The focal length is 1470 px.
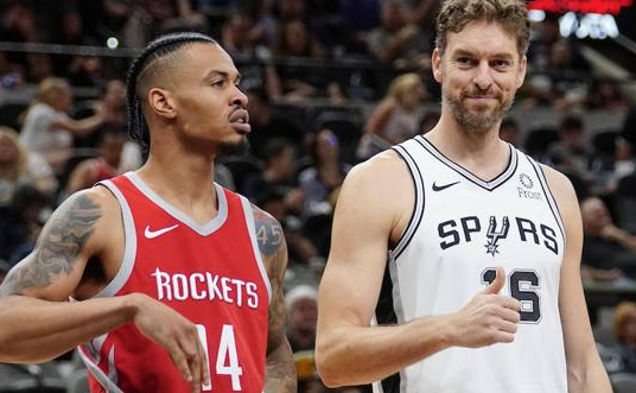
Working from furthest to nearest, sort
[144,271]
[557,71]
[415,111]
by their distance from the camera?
[557,71], [415,111], [144,271]

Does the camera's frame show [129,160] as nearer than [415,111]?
Yes

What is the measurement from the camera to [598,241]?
1411 centimetres

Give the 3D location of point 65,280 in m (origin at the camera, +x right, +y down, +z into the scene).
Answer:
(-0.77, 0.26, 4.49)

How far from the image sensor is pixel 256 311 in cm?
481

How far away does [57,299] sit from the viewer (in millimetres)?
4475

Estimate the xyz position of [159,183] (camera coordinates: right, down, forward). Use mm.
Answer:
(-526, -43, 4901)

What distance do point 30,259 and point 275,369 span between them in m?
0.99

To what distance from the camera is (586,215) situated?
14.1 m

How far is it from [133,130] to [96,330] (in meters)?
1.09

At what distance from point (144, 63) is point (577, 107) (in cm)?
1374

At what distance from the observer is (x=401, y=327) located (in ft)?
14.4

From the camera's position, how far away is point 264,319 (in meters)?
4.85

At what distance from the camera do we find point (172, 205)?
15.9 ft

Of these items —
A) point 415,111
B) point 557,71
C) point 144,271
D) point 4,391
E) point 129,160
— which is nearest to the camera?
point 144,271

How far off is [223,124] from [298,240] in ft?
25.8

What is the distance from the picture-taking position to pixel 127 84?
5.08 m

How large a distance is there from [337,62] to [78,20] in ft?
9.78

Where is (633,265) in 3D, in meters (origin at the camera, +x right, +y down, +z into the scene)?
(2.94, 0.64, 13.74)

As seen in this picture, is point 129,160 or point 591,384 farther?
point 129,160

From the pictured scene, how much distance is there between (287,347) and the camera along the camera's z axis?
514 centimetres

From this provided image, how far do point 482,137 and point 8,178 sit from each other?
8.57 metres

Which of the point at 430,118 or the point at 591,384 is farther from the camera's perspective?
the point at 430,118
